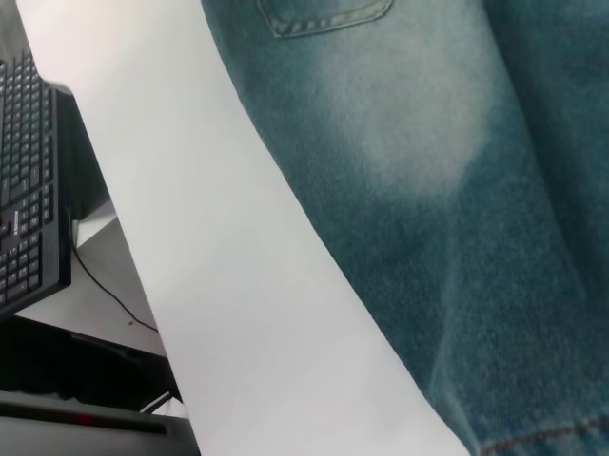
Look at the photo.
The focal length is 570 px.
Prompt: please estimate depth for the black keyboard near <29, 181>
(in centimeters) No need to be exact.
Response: Approximately 75 centimeters

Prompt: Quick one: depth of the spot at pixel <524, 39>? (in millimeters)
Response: Approximately 258 millimeters

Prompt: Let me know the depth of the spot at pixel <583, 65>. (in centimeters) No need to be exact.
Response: Approximately 24 centimeters

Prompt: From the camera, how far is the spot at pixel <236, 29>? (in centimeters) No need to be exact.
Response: Approximately 35 centimeters

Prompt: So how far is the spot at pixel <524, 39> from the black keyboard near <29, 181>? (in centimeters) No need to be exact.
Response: Approximately 68 centimeters

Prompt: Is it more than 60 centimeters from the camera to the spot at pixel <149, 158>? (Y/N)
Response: N

